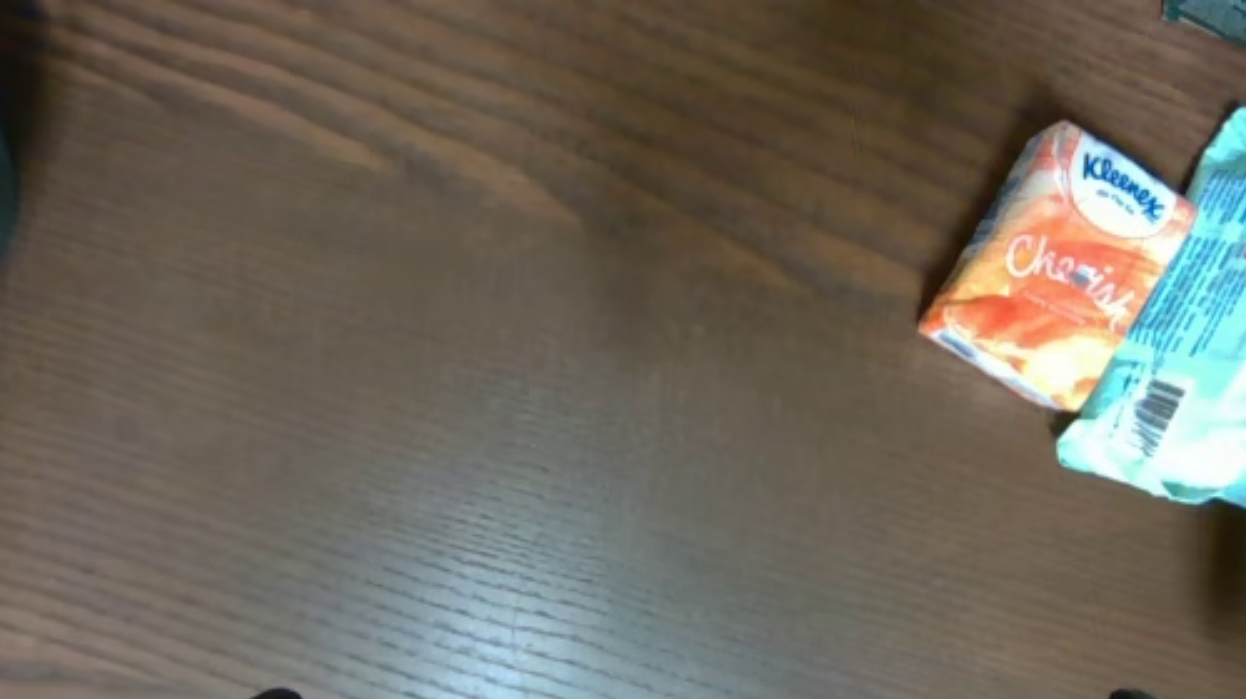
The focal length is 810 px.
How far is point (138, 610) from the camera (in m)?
0.259
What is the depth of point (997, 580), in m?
0.282
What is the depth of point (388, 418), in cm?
26.0
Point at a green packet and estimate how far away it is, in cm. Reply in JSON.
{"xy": [1202, 425], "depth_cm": 24.8}
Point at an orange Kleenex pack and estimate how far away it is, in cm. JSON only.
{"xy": [1084, 225], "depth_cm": 24.0}
